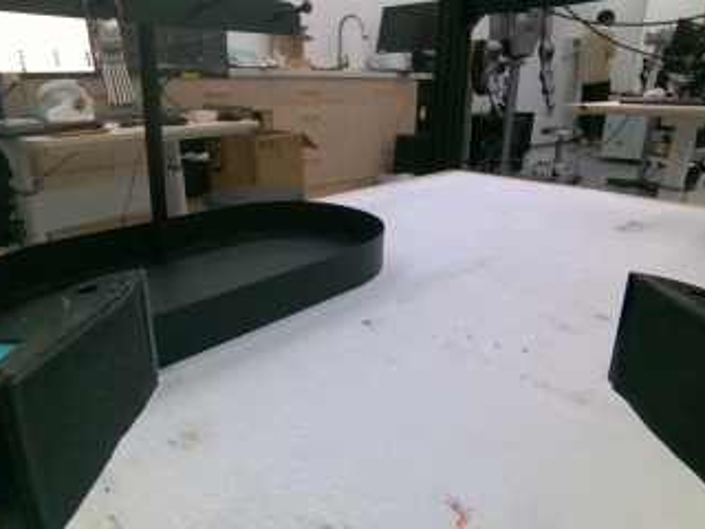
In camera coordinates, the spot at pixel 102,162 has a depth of 201.9 cm.
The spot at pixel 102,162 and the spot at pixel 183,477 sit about 217.5 cm from each other.
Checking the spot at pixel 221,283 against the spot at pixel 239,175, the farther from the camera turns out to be the spot at pixel 239,175.
